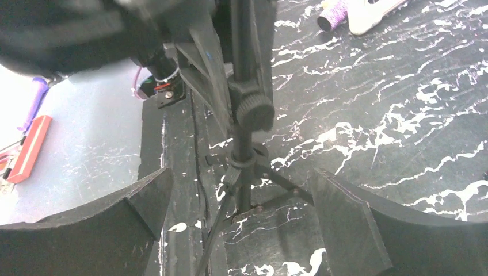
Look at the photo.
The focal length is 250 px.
The distance between the lens and the tripod at column 244, row 114 is 139 millimeters.
